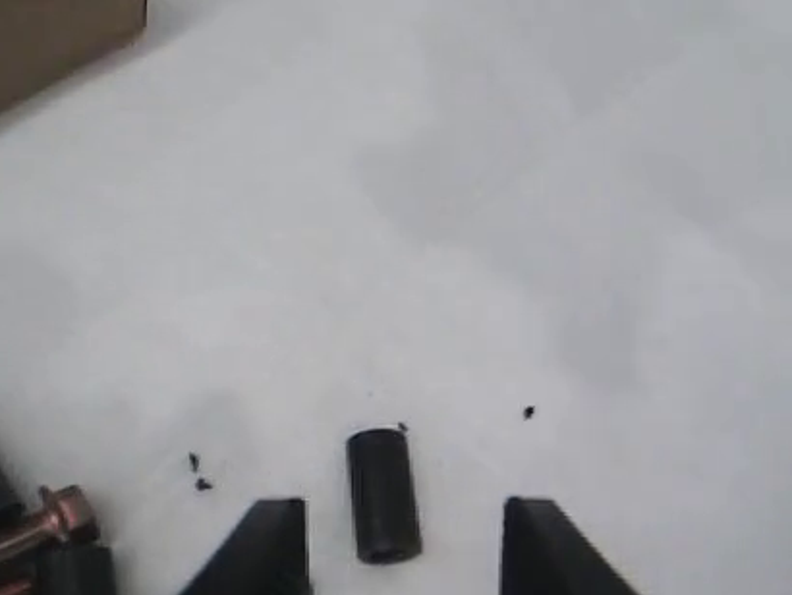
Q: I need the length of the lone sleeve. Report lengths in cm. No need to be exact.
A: ~4cm
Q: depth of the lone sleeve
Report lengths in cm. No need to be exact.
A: ~25cm
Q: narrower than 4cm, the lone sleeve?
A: yes
